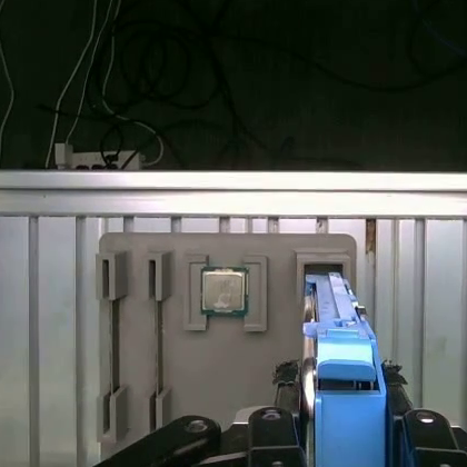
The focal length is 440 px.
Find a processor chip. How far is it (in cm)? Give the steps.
Location: (225, 286)
Edges: (201, 291), (247, 291)
Span in pixels = 247 - 201 = 46 px
Physical span ≈ 3.6 cm
Depth = focal length × physical span / span in pixels = 440 × 3.6 / 46 = 34.4 cm
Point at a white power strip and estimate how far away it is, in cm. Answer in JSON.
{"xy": [69, 160], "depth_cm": 119.0}
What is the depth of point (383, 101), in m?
1.194
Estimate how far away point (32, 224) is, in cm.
36.5
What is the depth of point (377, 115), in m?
1.195
